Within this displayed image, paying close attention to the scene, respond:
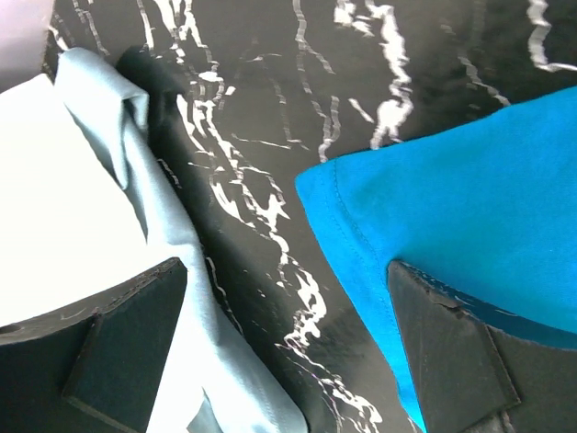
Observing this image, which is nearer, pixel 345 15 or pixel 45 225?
pixel 345 15

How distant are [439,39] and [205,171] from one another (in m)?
0.149

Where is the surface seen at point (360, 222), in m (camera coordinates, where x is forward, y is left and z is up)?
(0.150, -0.030, -0.002)

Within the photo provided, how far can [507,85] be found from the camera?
0.337 ft

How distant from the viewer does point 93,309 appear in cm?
8.7

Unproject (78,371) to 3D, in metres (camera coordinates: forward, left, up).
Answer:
(0.074, 0.044, -0.032)

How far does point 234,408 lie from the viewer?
0.825 feet

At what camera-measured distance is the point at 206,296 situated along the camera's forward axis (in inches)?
9.18

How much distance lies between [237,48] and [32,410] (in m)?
0.154

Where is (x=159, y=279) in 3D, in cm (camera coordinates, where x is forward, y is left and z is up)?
(11.9, 4.3, -2.1)

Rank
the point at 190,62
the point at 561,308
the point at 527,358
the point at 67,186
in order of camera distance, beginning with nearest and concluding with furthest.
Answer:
the point at 527,358, the point at 561,308, the point at 190,62, the point at 67,186

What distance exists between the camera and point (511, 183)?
0.356 ft

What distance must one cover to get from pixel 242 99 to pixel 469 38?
0.342ft

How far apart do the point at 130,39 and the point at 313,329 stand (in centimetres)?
20.7

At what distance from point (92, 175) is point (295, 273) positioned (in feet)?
0.571

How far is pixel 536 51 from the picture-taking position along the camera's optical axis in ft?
0.314

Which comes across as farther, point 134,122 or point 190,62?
point 134,122

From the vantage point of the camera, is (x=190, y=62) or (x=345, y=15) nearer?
(x=345, y=15)

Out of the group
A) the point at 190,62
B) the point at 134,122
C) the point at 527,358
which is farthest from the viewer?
the point at 134,122

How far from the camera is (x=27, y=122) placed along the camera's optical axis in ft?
0.820

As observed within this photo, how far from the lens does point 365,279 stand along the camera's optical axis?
6.34 inches

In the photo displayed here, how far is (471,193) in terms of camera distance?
0.384ft

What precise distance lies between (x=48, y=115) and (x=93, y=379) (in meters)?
0.231
